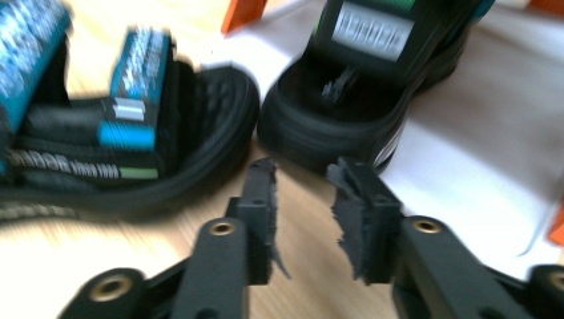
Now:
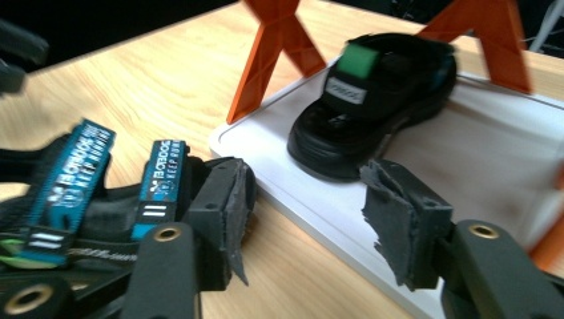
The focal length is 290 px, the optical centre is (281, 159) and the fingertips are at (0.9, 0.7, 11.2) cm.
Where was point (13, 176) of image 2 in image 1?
out of view
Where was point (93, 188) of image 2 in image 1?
[41, 76]
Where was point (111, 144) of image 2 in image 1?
[67, 25]
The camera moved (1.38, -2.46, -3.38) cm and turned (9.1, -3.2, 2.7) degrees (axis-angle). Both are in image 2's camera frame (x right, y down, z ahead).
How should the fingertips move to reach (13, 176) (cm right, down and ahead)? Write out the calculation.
In image 1: out of view, so can't triangulate
Estimated depth ~ 14.9 cm
Right of the camera = (x - centre x) * depth / focal length = (13 - 281) * 14.9 / 290 = -13.8 cm
Down from the camera = (y - centre y) * depth / focal length = (176 - 159) * 14.9 / 290 = 0.9 cm
From the fingertips = (right, down, depth) - fingertips = (-13.8, 0.9, 14.9) - (0.9, 0.7, 11.2) = (-14.7, 0.2, 3.7) cm
Between the fingers? no
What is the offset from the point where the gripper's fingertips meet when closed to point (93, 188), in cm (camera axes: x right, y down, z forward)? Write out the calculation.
In image 1: (41, 76)
Lens distortion: small
Without the rotation = (41, 76) rotated by (-9.1, 3.2, -2.7) degrees = (71, 137)
Shift in y = 137 - 188 = -51 px
Pixels from centre = 137 - 159 = -22 px
Depth = (focal length * move down - pixels from centre * move ahead) / shift = (290 * (-2.46) - (-22) * (-3.38)) / (-51) = (-713.4 - 74.36) / (-51) = -787.76 / (-51) = 15.4 cm
Right of the camera = (x - centre x) * depth / focal length = (93 - 281) * 15.4 / 290 = -10.0 cm
Down from the camera = (y - centre y) * depth / focal length = (188 - 159) * 15.4 / 290 = 1.5 cm
From the fingertips = (right, down, depth) - fingertips = (-10.0, 1.5, 15.4) - (0.9, 0.7, 11.2) = (-10.9, 0.8, 4.2) cm
Between the fingers? no
